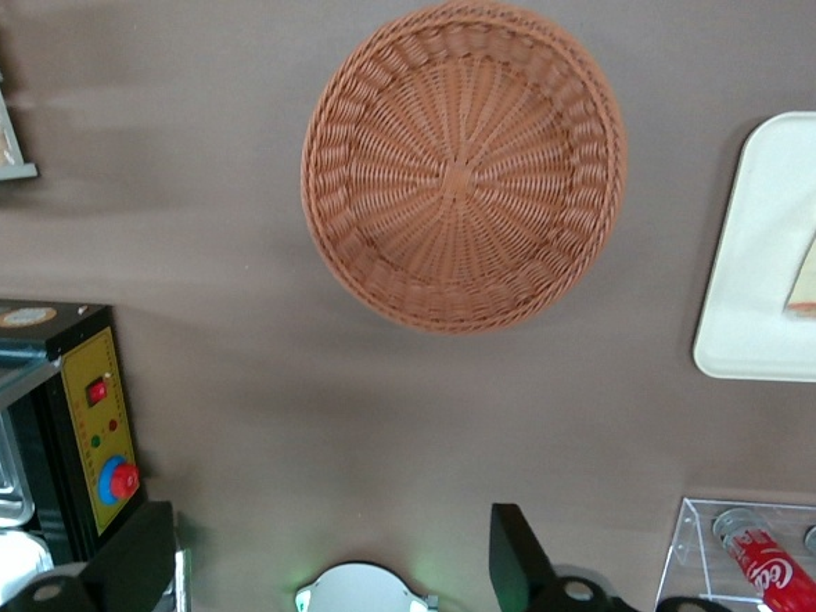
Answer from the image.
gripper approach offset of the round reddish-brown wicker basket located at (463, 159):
0.393 m
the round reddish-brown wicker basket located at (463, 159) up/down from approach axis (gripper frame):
up: 0.165 m
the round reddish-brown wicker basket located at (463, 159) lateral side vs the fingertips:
right
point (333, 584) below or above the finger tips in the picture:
below
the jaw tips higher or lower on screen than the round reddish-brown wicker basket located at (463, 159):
lower
